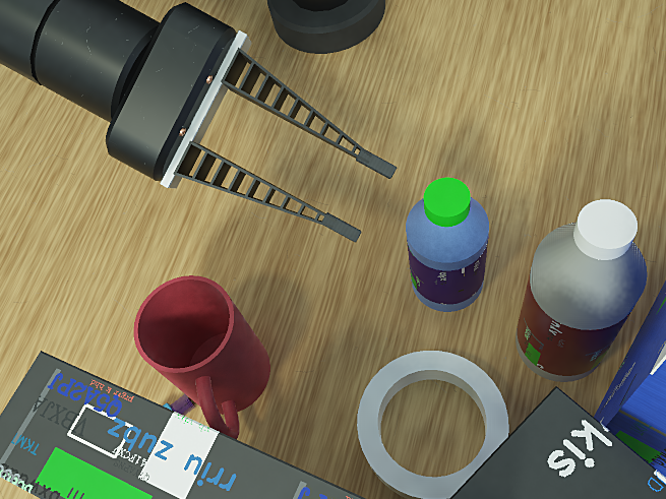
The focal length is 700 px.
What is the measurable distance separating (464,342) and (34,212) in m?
0.417

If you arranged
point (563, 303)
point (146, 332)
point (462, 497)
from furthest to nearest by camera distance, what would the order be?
point (146, 332) > point (563, 303) > point (462, 497)

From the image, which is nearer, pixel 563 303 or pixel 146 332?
pixel 563 303

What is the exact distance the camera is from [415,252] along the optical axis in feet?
1.591

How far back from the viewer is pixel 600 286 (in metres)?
0.389

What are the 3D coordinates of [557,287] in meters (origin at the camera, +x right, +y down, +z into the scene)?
(0.130, 0.022, 0.404)

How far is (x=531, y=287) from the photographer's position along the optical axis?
0.434 metres

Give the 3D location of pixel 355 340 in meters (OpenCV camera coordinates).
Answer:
(0.018, 0.073, 0.549)

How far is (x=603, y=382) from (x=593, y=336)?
0.097 m

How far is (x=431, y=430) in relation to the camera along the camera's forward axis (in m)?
0.508

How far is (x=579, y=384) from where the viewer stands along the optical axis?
0.508 metres

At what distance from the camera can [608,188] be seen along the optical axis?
0.579 metres

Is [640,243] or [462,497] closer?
[462,497]

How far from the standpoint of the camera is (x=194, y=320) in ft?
1.740

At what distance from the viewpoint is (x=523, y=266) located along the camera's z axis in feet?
1.830

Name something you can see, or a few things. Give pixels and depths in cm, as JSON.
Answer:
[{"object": "box", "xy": [564, 497], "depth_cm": 27.7}, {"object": "bottle", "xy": [581, 292], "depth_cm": 39.5}]

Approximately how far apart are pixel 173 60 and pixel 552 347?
297 millimetres

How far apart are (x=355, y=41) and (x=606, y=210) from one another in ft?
1.249
